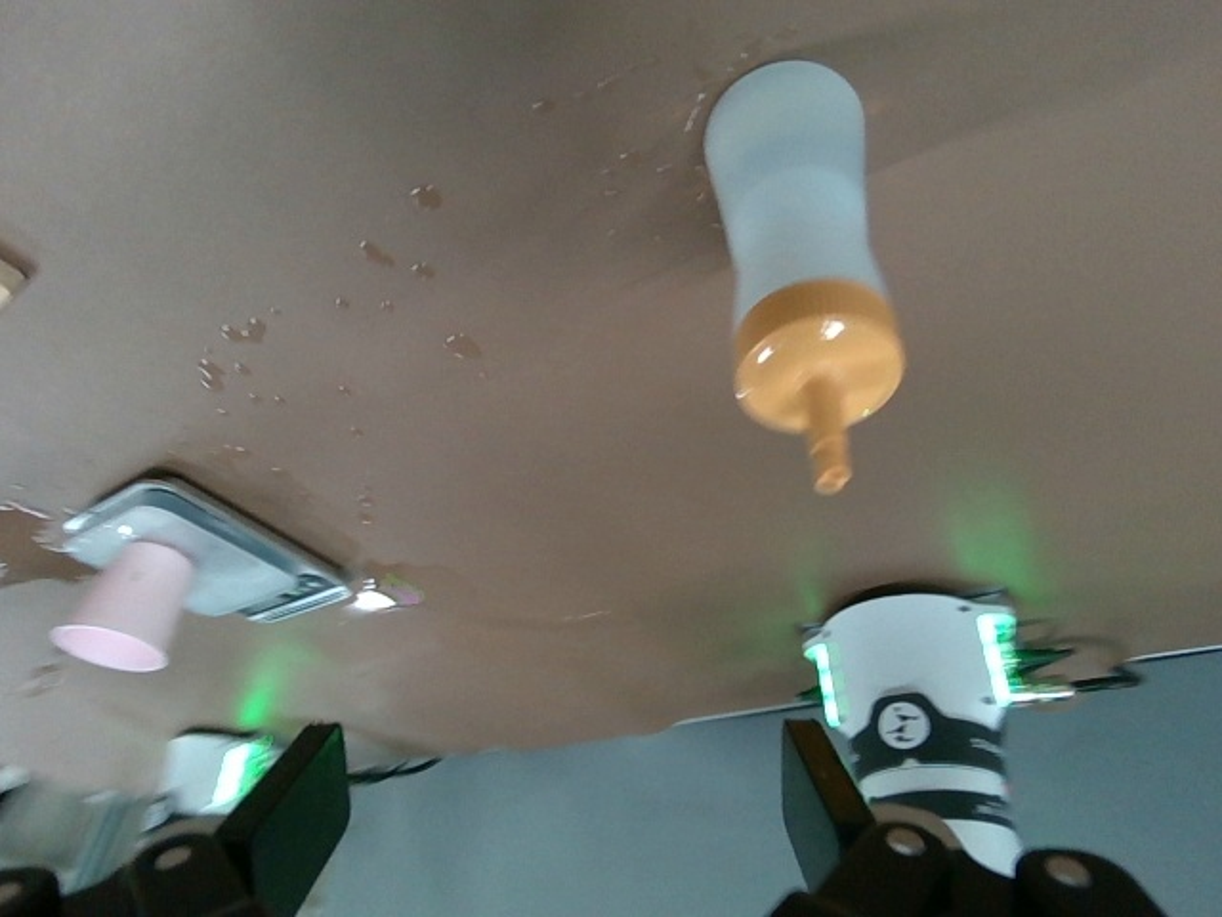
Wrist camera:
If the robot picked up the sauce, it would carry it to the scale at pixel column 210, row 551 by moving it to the left in the frame.
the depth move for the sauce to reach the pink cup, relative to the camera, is farther
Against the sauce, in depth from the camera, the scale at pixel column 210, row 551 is farther.
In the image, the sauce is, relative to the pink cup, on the right.
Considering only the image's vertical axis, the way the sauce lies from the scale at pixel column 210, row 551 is up.
